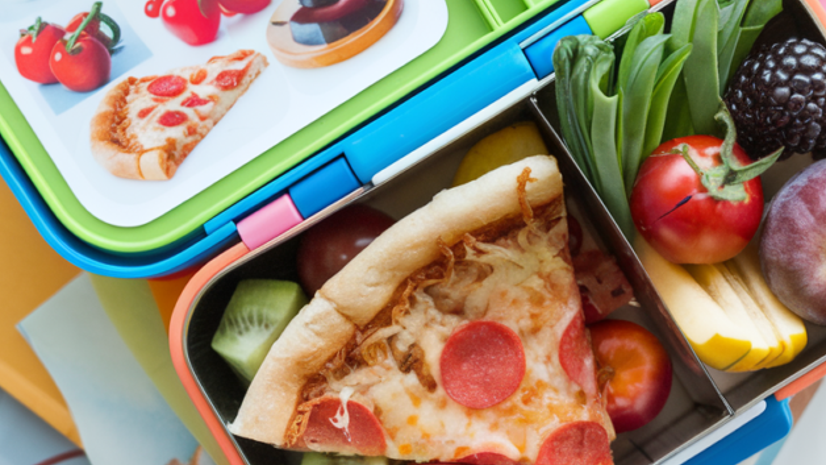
From where the picture was taken, the pizza crust at pixel x=380, y=287 is about 24cm away.
Judging from the image, the pizza crust at pixel x=380, y=287 is about 11cm long.
The camera sees the bento lunch box at pixel x=643, y=452 at a depth of 26cm.
From the lens, the pizza slice at pixel x=446, y=341 is about 24cm away.
